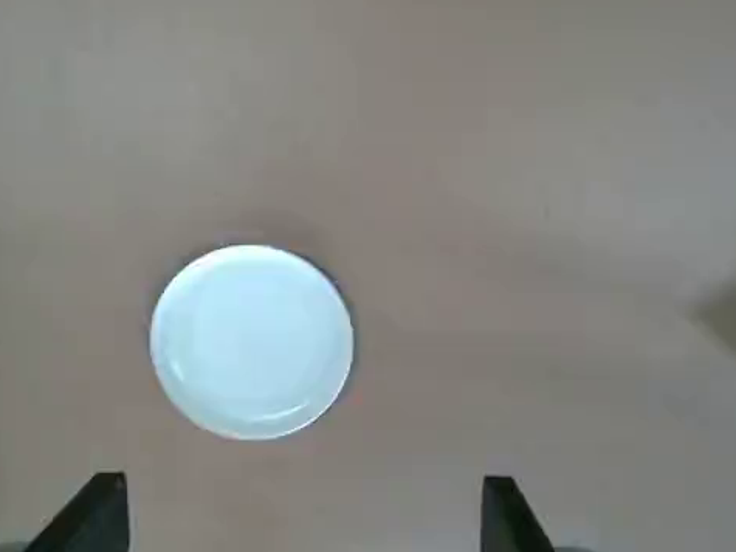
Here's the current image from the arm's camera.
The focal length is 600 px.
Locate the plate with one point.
[253, 343]

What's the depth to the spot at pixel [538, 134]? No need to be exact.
548 millimetres.

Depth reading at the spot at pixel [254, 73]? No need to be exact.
526 millimetres.

